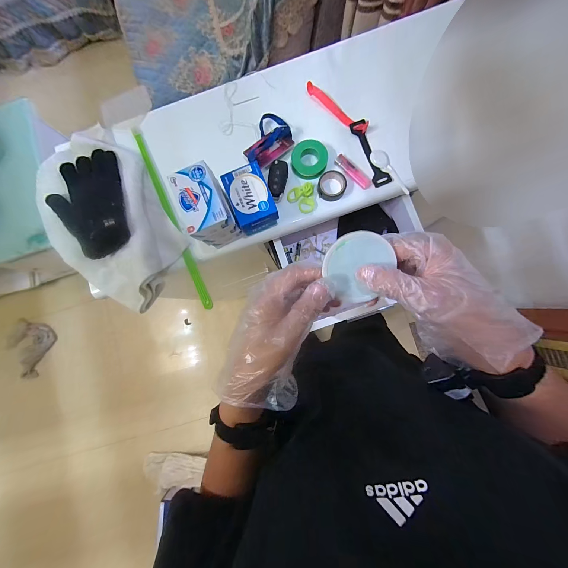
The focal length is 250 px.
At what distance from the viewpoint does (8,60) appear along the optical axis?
157.0 centimetres

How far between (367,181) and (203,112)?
34.9cm

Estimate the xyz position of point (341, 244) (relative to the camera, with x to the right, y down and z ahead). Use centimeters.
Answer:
(5.0, -3.4, 21.4)

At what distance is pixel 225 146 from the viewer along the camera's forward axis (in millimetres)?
489

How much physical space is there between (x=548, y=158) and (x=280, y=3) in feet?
3.430

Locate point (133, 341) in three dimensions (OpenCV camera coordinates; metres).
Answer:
(-0.972, 0.370, 1.584)

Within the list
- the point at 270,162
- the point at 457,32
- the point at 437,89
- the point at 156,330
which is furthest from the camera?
the point at 156,330

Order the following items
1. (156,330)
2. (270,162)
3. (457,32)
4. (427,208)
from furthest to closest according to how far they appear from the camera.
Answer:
(156,330) → (427,208) → (457,32) → (270,162)

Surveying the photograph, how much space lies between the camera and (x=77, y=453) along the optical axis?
1436 millimetres

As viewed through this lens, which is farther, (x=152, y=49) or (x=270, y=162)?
(x=152, y=49)

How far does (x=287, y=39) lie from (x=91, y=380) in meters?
2.080

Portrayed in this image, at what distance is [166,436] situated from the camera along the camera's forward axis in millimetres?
1673

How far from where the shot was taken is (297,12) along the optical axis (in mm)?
962

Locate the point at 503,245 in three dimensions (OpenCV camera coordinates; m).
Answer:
(0.717, -0.127, 0.803)

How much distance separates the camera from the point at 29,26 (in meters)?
1.504

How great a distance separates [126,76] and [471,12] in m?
2.224

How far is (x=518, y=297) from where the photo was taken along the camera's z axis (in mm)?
807

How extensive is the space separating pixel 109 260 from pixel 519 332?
570mm

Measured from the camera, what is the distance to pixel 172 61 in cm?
114.0

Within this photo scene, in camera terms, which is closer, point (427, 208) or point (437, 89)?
point (437, 89)

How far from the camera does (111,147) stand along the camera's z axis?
476 millimetres

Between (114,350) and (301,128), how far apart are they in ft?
5.659

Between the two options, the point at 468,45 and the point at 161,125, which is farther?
the point at 468,45
